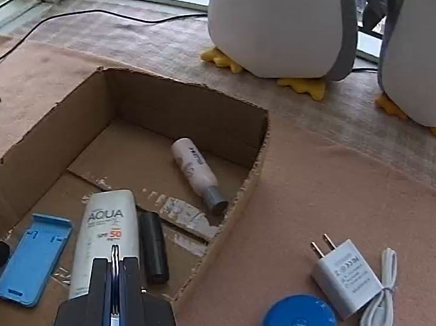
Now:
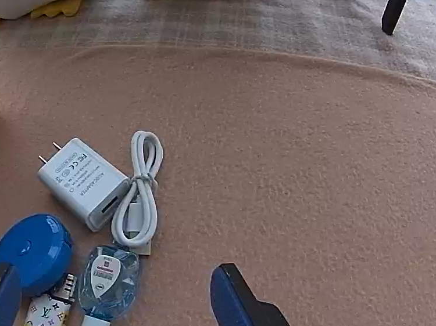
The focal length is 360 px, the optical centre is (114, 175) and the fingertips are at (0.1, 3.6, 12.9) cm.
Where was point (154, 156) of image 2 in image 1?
[394, 272]
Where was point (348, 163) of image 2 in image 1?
out of view
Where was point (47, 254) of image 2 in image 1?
out of view
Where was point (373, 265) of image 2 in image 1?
out of view
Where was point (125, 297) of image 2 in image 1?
out of view
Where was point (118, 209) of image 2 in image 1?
[369, 308]
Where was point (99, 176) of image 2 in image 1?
[367, 280]
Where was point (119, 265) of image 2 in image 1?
out of view
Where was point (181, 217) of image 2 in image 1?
[399, 324]
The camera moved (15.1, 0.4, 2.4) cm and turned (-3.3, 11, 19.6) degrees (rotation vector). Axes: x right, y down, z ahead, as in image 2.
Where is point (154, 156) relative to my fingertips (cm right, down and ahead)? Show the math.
Match in image 1: (394, 272)
Lens distortion: too large to triangulate
Estimated depth: about 21.6 cm
Right of the camera = (x - centre x) * depth / focal length = (154 - 114) * 21.6 / 360 = 2.4 cm
Down from the camera = (y - centre y) * depth / focal length = (156 - 175) * 21.6 / 360 = -1.1 cm
Offset = (right, down, depth) - fingertips = (2.4, -1.1, 21.6) - (0.1, 3.6, 12.9) = (2.3, -4.7, 8.7) cm
Between the fingers? no
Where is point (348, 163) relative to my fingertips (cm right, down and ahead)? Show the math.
Match in image 1: out of view, so can't triangulate
Estimated depth: about 19.0 cm
Right of the camera: about 14.6 cm
Down from the camera: about -0.8 cm
Offset = (right, down, depth) - fingertips = (14.6, -0.8, 19.0) - (0.1, 3.6, 12.9) = (14.5, -4.4, 6.1) cm
Between the fingers? no
